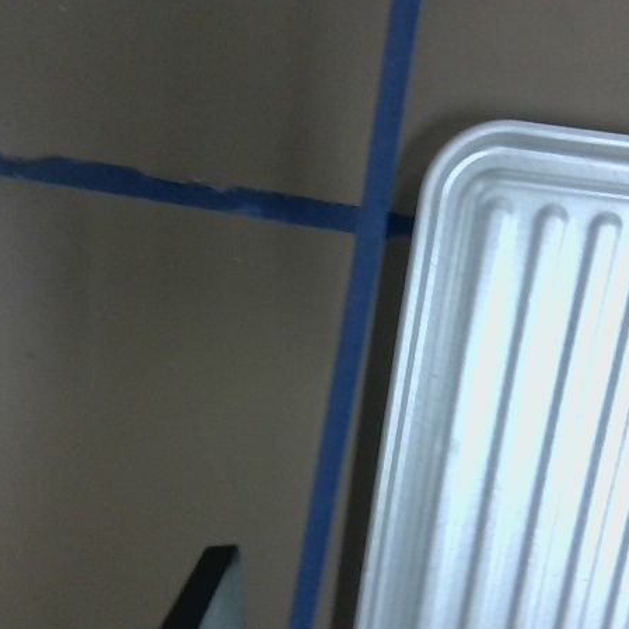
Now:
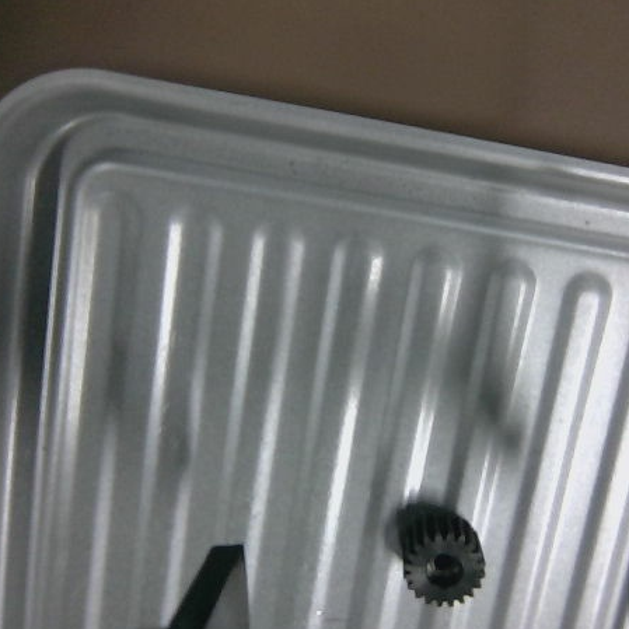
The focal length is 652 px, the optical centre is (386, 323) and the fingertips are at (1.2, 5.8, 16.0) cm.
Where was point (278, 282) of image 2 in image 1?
[602, 256]
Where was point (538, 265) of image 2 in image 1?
out of view
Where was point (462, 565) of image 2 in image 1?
out of view
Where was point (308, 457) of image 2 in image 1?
[613, 379]
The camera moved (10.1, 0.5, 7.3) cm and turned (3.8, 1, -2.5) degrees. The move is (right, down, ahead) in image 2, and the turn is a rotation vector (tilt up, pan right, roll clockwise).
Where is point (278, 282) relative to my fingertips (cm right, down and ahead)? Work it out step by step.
Match in image 1: (602, 256)
Lens distortion: small
Without the rotation = (602, 256) rotated by (-3.8, -1, 2.5) degrees = (590, 309)
Disparity in x = 590 − 278 = 312 px
Pixels from centre = 590 − 386 = 204 px
Depth = (focal length × move right − pixels from centre × move ahead) ÷ disparity = (652 × 10.1 − 204 × 7.3) ÷ 312 = (6585.2 − 1489.2) ÷ 312 = 5096 ÷ 312 = 16.3 cm
Right of the camera = (x − centre x) × depth ÷ focal length = (278 − 386) × 16.3 ÷ 652 = -2.7 cm
Down from the camera = (y − centre y) × depth ÷ focal length = (282 − 323) × 16.3 ÷ 652 = -1.0 cm
From the fingertips = (right, down, depth) − fingertips = (-2.7, -1.0, 16.3) − (1.2, 5.8, 16.0) = (-3.9, -6.8, 0.3) cm
Is that point where the fingertips would close? no
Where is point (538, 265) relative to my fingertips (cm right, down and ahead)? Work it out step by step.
Match in image 1: out of view, so can't triangulate
Estimated depth ≈ 16.7 cm
Right of the camera = (x − centre x) × depth ÷ focal length = (538 − 386) × 16.7 ÷ 652 = 3.9 cm
Down from the camera = (y − centre y) × depth ÷ focal length = (265 − 323) × 16.7 ÷ 652 = -1.5 cm
From the fingertips = (right, down, depth) − fingertips = (3.9, -1.5, 16.7) − (1.2, 5.8, 16.0) = (2.7, -7.3, 0.7) cm
Is that point where the fingertips would close? no
